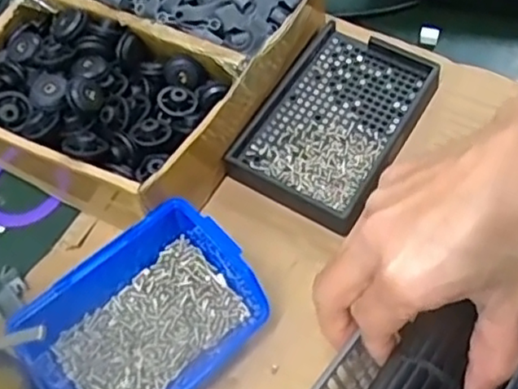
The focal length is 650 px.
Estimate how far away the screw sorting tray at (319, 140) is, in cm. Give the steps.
Edge pixels: (382, 43), (280, 204)
Actual size ≈ 12.9 cm
Apparent size = sqrt((382 - 280)^2 + (204 - 43)^2) = 191 px
Depth = focal length * actual size / apparent size = 650 * 12.9 / 191 = 43.9 cm
